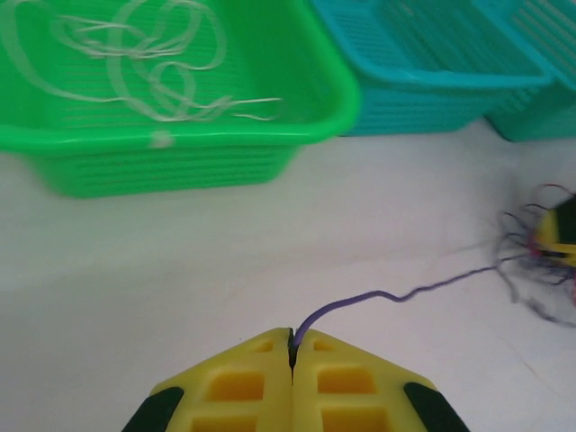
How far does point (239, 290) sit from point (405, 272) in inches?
5.72

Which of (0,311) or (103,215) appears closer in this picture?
(0,311)

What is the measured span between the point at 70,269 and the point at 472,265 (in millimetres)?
332

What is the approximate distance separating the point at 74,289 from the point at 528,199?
467mm

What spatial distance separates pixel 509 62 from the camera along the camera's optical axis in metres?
0.403

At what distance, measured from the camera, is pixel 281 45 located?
1.111 feet

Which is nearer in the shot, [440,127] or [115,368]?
[115,368]

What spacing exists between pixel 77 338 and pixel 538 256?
41.5 centimetres

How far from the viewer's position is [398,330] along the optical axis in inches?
10.71

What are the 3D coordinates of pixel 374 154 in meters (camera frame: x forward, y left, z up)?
(0.384, -0.094, 0.066)

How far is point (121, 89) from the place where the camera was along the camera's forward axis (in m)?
0.328

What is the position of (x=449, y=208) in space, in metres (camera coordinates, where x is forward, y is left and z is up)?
(0.367, -0.168, 0.007)

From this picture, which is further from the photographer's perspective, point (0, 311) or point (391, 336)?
point (391, 336)

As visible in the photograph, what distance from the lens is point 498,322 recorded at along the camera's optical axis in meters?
0.302

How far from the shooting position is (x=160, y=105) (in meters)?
0.330

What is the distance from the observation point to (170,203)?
281mm

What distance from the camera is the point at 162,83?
1.140ft
